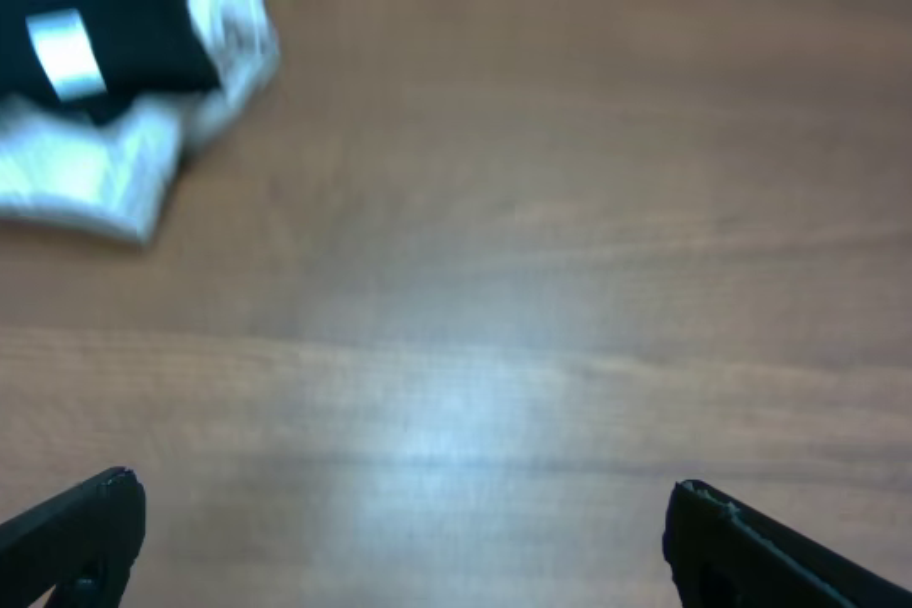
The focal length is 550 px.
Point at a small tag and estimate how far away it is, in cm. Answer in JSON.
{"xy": [56, 27], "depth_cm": 29.2}
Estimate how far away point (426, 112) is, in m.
0.44
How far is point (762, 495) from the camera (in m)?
0.37
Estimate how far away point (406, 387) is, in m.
0.37
